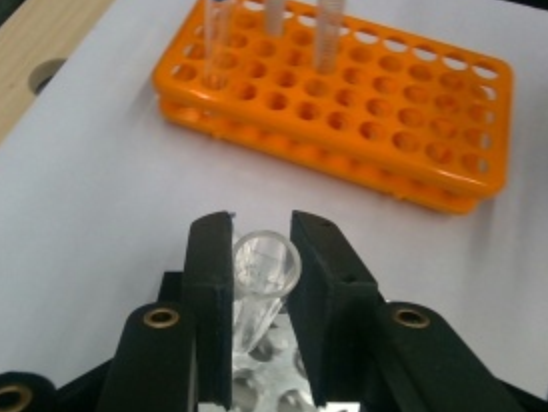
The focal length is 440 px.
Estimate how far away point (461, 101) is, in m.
0.301
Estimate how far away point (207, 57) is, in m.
0.286
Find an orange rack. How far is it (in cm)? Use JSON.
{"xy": [395, 125], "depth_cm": 28.8}
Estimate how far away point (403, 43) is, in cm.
32.9
